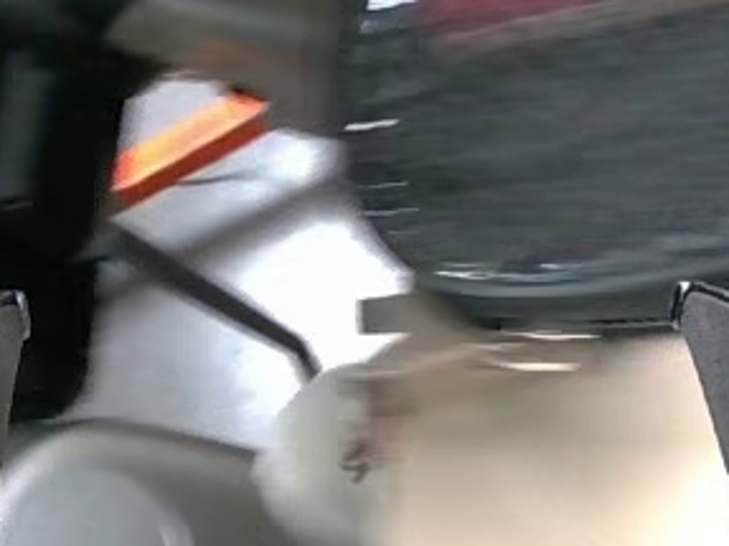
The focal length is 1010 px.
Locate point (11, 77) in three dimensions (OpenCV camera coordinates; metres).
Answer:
(-0.088, -0.049, 0.242)

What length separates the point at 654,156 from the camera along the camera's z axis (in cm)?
13.2

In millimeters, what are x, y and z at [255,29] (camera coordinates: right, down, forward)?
(-39, -87, 353)

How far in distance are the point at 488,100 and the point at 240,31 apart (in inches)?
8.74

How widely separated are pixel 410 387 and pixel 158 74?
23.4cm

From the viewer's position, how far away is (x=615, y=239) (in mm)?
130

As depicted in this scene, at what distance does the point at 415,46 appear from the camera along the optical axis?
15.0 centimetres

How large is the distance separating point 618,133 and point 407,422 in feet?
0.159

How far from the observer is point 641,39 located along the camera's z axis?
0.140 metres

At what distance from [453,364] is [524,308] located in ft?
0.048

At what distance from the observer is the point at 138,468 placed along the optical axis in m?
0.279

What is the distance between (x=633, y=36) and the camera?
141 millimetres

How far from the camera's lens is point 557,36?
14.4cm

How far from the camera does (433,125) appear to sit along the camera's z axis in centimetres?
14.5
